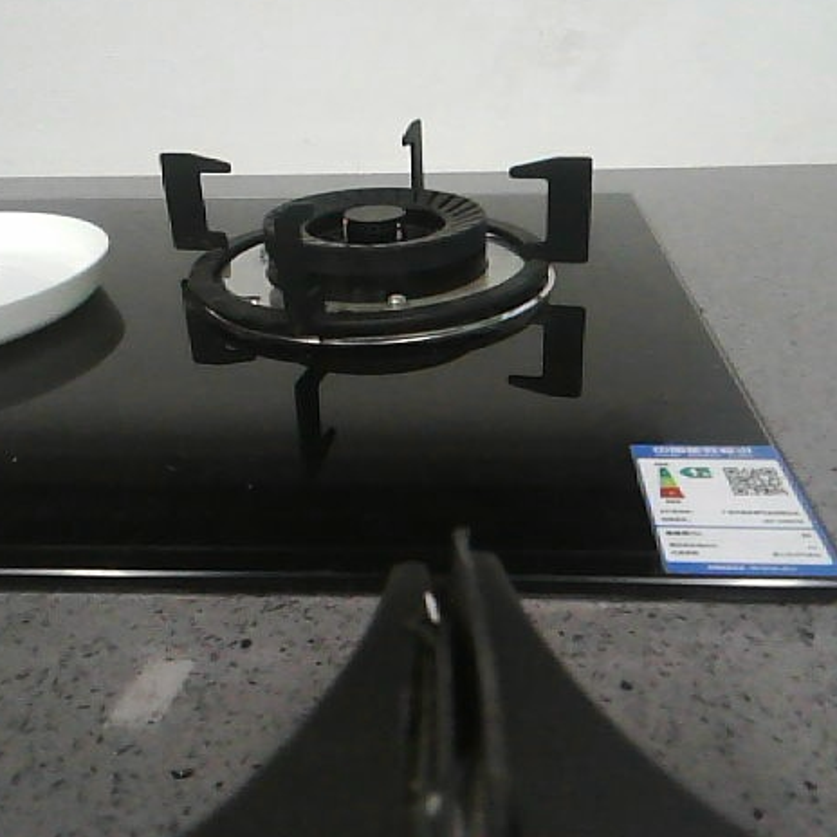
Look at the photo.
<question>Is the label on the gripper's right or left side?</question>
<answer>right</answer>
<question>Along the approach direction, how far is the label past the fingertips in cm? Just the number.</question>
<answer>12.5</answer>
